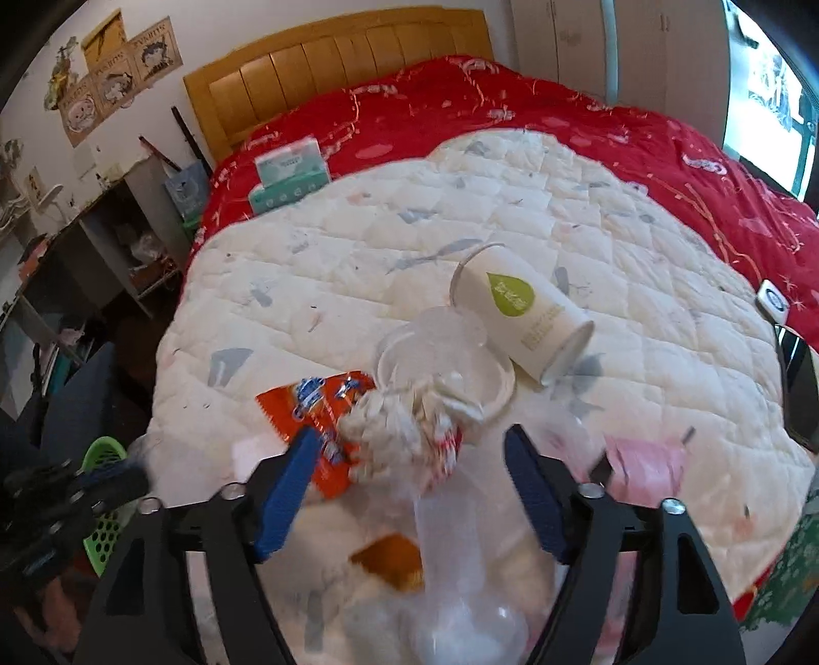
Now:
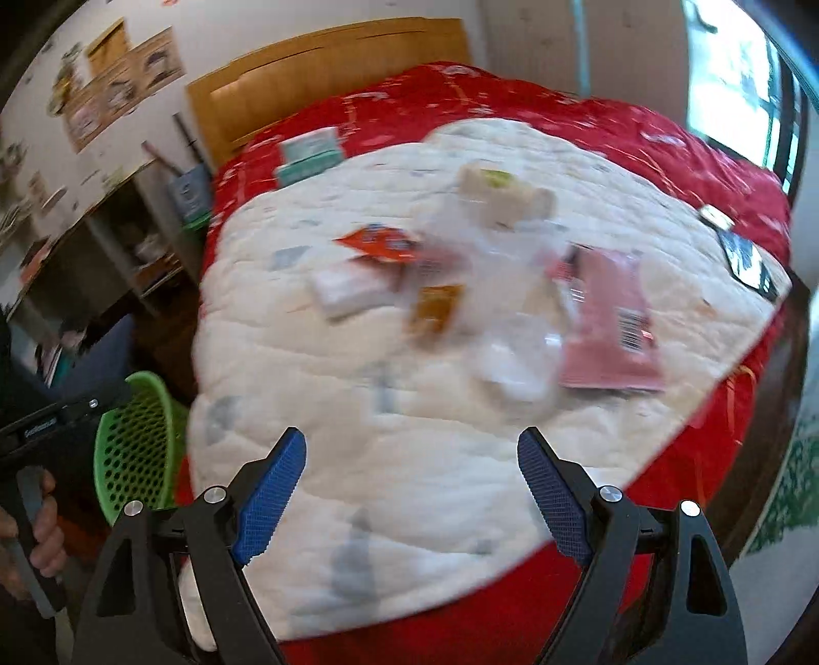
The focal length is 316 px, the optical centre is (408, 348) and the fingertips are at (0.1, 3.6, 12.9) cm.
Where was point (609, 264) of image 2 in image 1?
[643, 495]
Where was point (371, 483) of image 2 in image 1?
out of view
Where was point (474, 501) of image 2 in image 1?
out of view
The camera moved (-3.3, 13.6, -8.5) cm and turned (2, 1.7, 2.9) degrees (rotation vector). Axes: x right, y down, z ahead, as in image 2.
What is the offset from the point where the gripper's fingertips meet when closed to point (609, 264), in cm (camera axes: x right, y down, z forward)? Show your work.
In image 1: (643, 495)
Lens distortion: too large to triangulate
Depth by eye ~ 19.4 cm
Right of the camera ~ 15.0 cm
Down from the camera ~ -6.3 cm
From the fingertips = (right, down, depth) - fingertips = (15.0, -6.3, 19.4) - (0.1, 3.6, 12.9) = (14.9, -9.9, 6.5) cm
Between the fingers? no
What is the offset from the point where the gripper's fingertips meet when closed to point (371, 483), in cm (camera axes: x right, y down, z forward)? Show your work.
In image 1: out of view, so can't triangulate
Depth by eye ~ 15.5 cm
Right of the camera ~ -1.9 cm
Down from the camera ~ 7.1 cm
From the fingertips = (right, down, depth) - fingertips = (-1.9, 7.1, 15.5) - (0.1, 3.6, 12.9) = (-2.0, 3.5, 2.6) cm
Between the fingers? no
